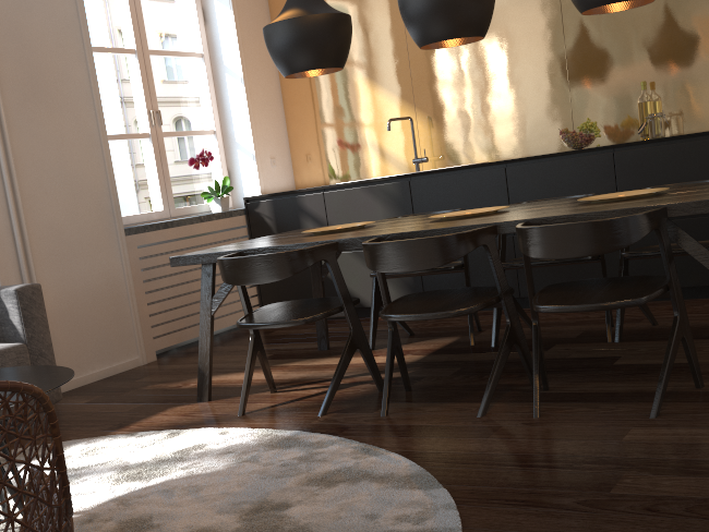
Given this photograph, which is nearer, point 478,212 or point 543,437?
point 543,437

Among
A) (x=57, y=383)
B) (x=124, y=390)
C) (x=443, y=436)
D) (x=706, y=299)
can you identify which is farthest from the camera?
(x=706, y=299)

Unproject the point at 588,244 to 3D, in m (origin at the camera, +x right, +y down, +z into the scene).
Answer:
(0.76, -0.07, 3.15)

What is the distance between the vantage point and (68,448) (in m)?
3.80

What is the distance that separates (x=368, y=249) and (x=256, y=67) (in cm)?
373

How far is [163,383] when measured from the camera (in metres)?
5.01

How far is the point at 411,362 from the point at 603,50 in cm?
257

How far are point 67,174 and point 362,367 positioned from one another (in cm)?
200

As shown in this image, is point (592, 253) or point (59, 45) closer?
point (592, 253)

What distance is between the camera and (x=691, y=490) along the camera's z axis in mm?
2478

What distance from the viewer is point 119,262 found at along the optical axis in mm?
5605

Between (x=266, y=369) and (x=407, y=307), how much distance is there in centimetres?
90

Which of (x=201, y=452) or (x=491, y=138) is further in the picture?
(x=491, y=138)

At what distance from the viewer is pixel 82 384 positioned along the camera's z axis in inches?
207

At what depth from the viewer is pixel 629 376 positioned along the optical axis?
3773mm

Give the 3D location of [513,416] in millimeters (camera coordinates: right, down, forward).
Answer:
(564, 538, 3416)

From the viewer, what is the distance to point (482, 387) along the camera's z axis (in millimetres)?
3926

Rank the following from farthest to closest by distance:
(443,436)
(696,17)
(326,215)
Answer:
(326,215) → (696,17) → (443,436)

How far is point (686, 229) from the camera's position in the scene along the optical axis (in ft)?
17.3

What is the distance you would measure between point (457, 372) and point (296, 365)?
3.39 ft

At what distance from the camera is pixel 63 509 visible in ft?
4.86

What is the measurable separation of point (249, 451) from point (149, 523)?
680 millimetres

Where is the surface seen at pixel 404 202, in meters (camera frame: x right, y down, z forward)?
(0.31, -0.39, 6.07)
